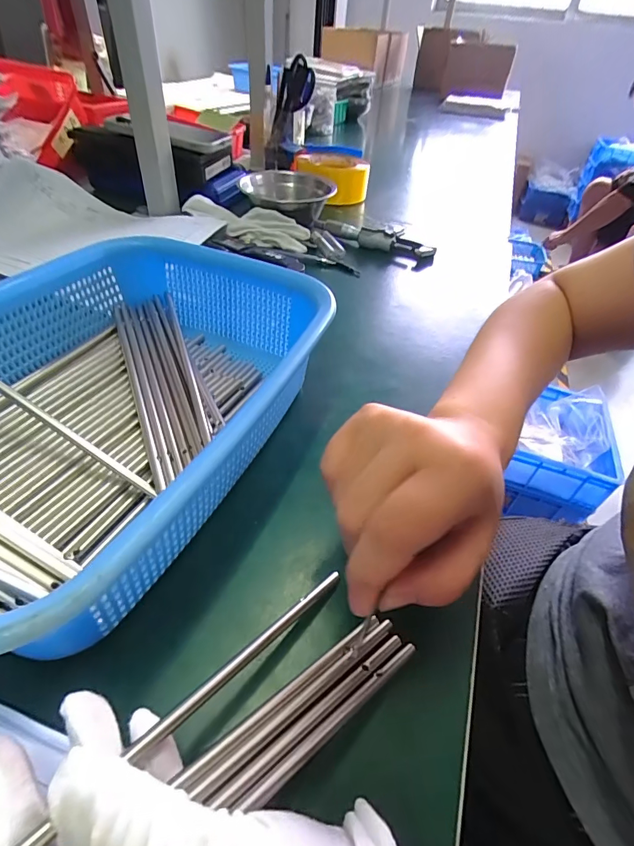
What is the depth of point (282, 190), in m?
0.56
